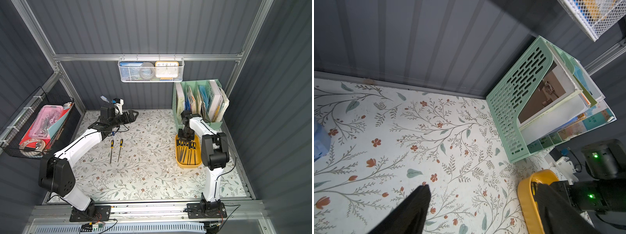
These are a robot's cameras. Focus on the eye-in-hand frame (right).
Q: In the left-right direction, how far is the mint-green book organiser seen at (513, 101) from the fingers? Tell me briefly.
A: Close to 10.4 cm right.
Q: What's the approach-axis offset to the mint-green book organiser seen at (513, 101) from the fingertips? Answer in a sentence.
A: The mint-green book organiser seen at (513, 101) is 34.2 cm ahead.
